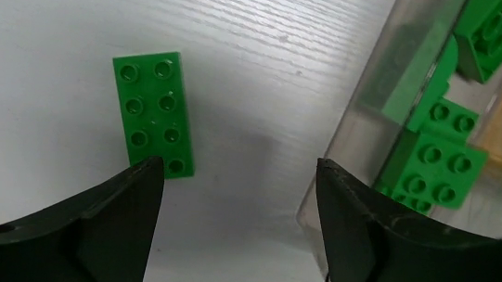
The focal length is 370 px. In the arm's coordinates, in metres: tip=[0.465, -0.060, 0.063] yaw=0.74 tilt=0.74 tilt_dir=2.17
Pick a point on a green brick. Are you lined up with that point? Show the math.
Green brick: at (430, 168)
Going straight down, the gripper lands at: (230, 143)
Gap right in the image ≈ 0.093 m
Gap up in the image ≈ -0.008 m
Image right, in the arm's axes = (cos(yaw), sin(yaw)) = (cos(0.74), sin(0.74)) = (0.738, 0.674)
Image up, in the arm's axes = (-sin(yaw), cos(yaw)) = (-0.674, 0.738)
Move = gap right × image right + gap up × image up = 0.093 × (0.738, 0.674) + (-0.008) × (-0.674, 0.738) = (0.074, 0.057) m
Goal = tip + move = (0.465, -0.060) + (0.074, 0.057) = (0.539, -0.003) m
Distance to move = √(0.074² + 0.057²) = 0.093 m
Lined up (within 0.02 m)? 0.093 ≥ 0.02, so no
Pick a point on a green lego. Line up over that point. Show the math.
Green lego: at (149, 80)
Going straight down, the gripper lands at: (230, 143)
Gap right in the image ≈ -0.040 m
Gap up in the image ≈ 0.034 m
Image right, in the arm's axes = (cos(yaw), sin(yaw)) = (cos(0.74), sin(0.74)) = (0.738, 0.674)
Image up, in the arm's axes = (-sin(yaw), cos(yaw)) = (-0.674, 0.738)
Move = gap right × image right + gap up × image up = -0.040 × (0.738, 0.674) + 0.034 × (-0.674, 0.738) = (-0.052, -0.002) m
Goal = tip + move = (0.465, -0.060) + (-0.052, -0.002) = (0.413, -0.062) m
Distance to move = √((-0.052)² + (-0.002)²) = 0.052 m
Lined up before moving (within 0.02 m)? 0.052 ≥ 0.02, so no
